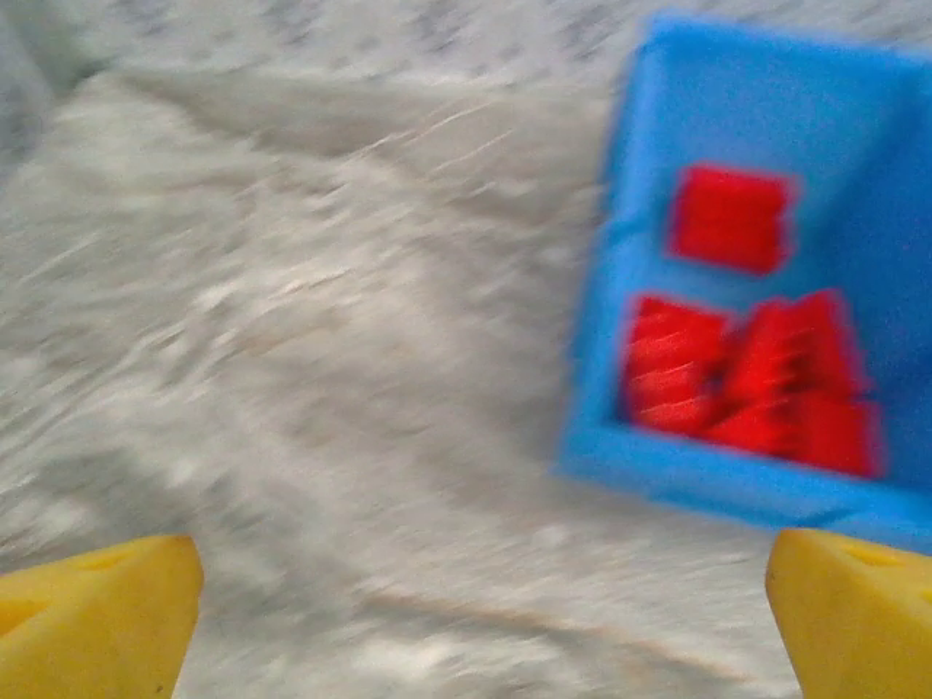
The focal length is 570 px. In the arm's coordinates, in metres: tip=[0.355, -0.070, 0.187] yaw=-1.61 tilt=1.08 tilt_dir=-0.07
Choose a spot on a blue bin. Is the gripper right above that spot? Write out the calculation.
Blue bin: pixel (830, 115)
Going straight down, the gripper lands at: (454, 681)
Error right in the picture ≈ 0.194 m
Error up in the picture ≈ 0.258 m
Picture right, in the arm's axes = (cos(yaw), sin(yaw)) = (cos(-1.61), sin(-1.61)) = (-0.039, -0.999)
Picture up, in the arm's axes = (-sin(yaw), cos(yaw)) = (0.999, -0.039)
Move = error right * picture right + error up * picture up = 0.194 * (-0.039, -0.999) + 0.258 * (0.999, -0.039) = (0.250, -0.204) m
Target = tip + move = (0.355, -0.070) + (0.250, -0.204) = (0.605, -0.274) m
Distance to move = sqrt(0.250^2 + (-0.204)^2) = 0.323 m
Lined up (within 0.02 m)? 0.323 >= 0.02, so no
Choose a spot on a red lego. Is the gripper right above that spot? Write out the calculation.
Red lego: pixel (730, 210)
Going straight down, the gripper lands at: (454, 681)
Error right in the picture ≈ 0.158 m
Error up in the picture ≈ 0.242 m
Picture right, in the arm's axes = (cos(yaw), sin(yaw)) = (cos(-1.61), sin(-1.61)) = (-0.039, -0.999)
Picture up, in the arm's axes = (-sin(yaw), cos(yaw)) = (0.999, -0.039)
Move = error right * picture right + error up * picture up = 0.158 * (-0.039, -0.999) + 0.242 * (0.999, -0.039) = (0.236, -0.167) m
Target = tip + move = (0.355, -0.070) + (0.236, -0.167) = (0.591, -0.237) m
Distance to move = sqrt(0.236^2 + (-0.167)^2) = 0.289 m
Lined up (within 0.02 m)? 0.289 >= 0.02, so no
